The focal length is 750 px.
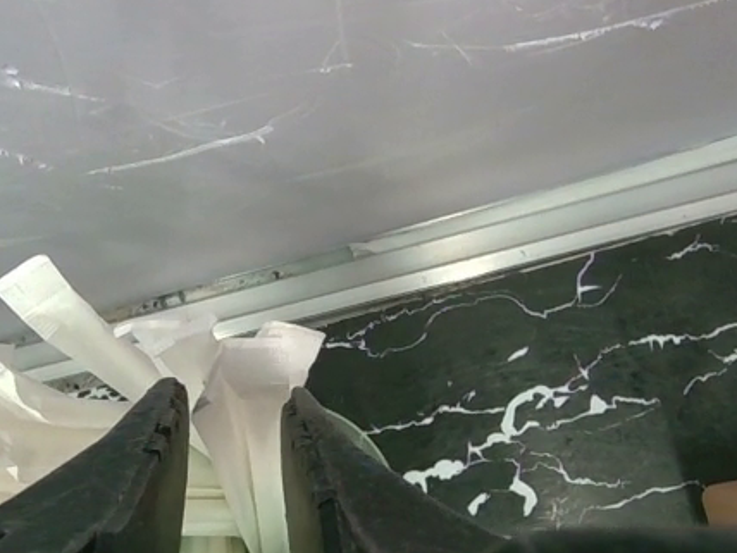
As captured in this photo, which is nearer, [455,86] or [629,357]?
[455,86]

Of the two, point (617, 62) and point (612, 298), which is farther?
point (612, 298)

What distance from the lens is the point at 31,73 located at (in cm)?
16.6

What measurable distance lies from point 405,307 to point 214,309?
10.5cm

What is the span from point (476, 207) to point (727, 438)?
0.149 m

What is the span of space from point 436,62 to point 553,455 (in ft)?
0.633

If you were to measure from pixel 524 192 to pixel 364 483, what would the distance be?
305mm

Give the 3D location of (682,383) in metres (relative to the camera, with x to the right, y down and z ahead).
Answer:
(0.132, 0.046, 0.341)

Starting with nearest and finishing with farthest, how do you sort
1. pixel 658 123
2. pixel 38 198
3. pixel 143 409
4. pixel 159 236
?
pixel 143 409, pixel 38 198, pixel 159 236, pixel 658 123

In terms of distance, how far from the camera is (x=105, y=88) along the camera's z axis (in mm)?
182

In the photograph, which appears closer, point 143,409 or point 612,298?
point 143,409

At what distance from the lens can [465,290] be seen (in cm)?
35.8

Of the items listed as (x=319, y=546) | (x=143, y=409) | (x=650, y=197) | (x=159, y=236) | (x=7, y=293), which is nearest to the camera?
(x=319, y=546)

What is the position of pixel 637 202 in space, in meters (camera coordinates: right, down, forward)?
(0.123, -0.034, 0.374)

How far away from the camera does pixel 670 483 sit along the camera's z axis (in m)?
0.334

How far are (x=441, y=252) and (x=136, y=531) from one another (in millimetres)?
297

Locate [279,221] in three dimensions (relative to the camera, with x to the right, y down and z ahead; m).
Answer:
(-0.039, -0.024, 0.325)

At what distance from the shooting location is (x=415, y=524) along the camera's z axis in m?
0.081

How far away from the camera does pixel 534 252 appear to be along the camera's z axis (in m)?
0.360

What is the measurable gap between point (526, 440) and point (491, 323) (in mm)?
54

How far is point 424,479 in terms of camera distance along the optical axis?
344mm

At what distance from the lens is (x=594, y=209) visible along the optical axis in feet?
1.238

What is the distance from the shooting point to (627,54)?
0.835ft
